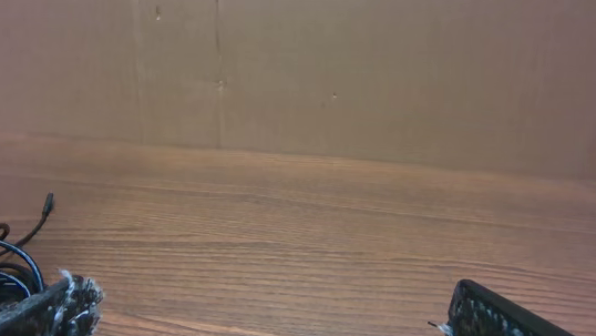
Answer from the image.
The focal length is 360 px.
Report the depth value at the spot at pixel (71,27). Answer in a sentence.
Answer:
It's about 57.7 cm away.
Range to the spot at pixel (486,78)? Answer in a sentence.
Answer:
Its depth is about 56.9 cm.
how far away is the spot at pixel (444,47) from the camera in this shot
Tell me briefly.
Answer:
Close to 55.4 cm.
